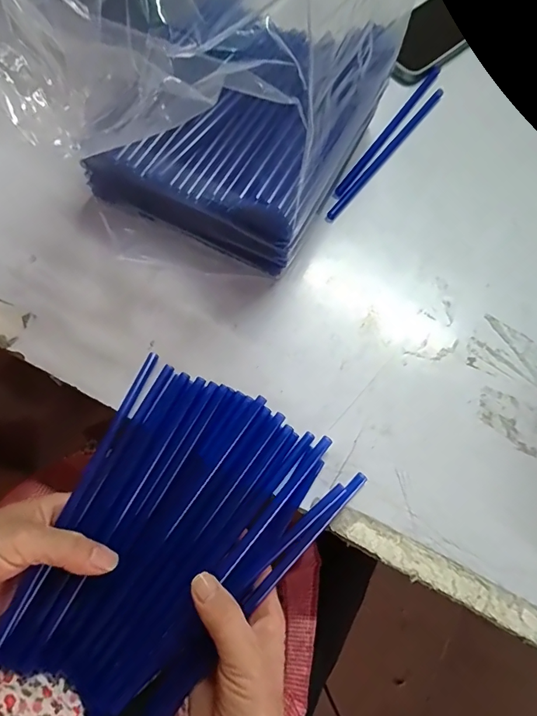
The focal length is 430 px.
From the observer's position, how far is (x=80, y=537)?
271 millimetres

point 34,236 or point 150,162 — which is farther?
point 34,236

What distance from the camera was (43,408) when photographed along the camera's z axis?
1.195 m

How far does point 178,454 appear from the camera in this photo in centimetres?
32.2

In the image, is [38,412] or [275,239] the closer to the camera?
[275,239]

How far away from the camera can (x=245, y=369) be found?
0.364 metres

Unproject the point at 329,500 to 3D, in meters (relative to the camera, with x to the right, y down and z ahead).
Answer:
(0.045, 0.105, 0.318)

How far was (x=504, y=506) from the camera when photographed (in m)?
0.341

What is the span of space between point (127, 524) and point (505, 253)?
16.24 inches

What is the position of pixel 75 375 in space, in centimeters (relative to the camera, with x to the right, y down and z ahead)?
(-16.0, 1.5, 35.5)

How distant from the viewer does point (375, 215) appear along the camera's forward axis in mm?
423

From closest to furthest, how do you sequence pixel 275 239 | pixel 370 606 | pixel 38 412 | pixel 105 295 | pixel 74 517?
pixel 74 517 → pixel 275 239 → pixel 105 295 → pixel 370 606 → pixel 38 412

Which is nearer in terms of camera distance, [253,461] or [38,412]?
[253,461]

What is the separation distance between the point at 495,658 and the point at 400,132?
1.083 metres

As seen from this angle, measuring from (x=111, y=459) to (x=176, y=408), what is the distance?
0.195ft

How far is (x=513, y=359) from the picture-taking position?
1.237 feet

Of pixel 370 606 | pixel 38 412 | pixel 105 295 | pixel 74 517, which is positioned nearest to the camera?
pixel 74 517

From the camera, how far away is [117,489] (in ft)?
1.009

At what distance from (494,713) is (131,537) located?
1057mm

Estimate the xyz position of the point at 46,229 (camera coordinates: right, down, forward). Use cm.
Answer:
(-20.8, -12.1, 40.1)

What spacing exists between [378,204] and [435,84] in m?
0.182

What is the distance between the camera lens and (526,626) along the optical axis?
0.304 meters

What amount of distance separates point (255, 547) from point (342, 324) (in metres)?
0.197
